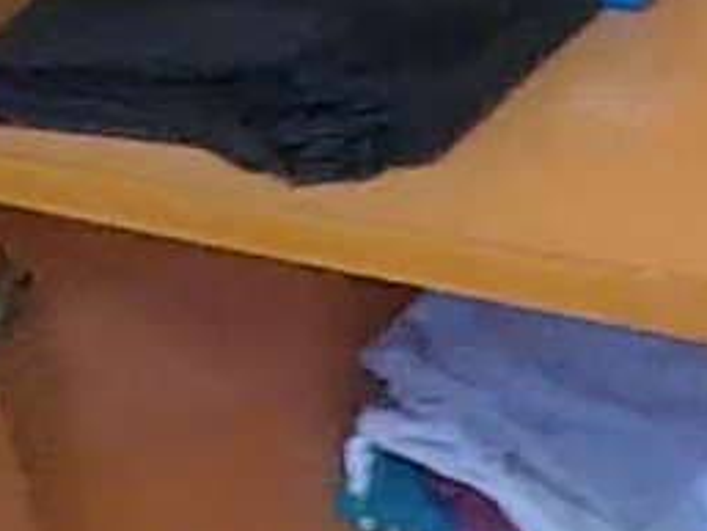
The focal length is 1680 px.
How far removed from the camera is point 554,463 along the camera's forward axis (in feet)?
3.798

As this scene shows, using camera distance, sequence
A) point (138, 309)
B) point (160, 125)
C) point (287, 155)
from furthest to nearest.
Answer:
point (138, 309), point (160, 125), point (287, 155)

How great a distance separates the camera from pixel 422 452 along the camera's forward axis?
119.2cm

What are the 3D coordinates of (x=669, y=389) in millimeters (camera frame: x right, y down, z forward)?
(221, 87, 1161)

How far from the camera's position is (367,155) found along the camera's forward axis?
801 millimetres

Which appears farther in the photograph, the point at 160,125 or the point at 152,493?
the point at 152,493

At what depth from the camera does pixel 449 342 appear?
46.08 inches

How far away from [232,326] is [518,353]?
199mm

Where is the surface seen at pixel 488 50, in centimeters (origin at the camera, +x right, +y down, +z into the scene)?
(6.5, -10.4, 81.0)

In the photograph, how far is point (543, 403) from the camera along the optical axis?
3.792 feet

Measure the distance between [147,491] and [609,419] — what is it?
0.320 m

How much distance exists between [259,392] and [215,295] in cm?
8.3

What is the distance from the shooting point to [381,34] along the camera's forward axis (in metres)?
0.853

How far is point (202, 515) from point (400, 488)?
14.8 cm

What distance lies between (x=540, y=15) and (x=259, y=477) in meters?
0.491

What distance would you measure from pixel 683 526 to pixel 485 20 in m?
0.481

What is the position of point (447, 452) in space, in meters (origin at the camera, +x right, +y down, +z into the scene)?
(0.066, 0.132, 1.177)

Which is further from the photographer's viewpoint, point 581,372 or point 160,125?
point 581,372

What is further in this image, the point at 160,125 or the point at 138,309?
the point at 138,309

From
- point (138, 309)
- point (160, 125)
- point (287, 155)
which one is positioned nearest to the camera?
point (287, 155)

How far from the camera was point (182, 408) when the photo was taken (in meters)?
1.161

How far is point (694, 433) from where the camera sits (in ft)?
3.807

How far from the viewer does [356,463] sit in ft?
4.087
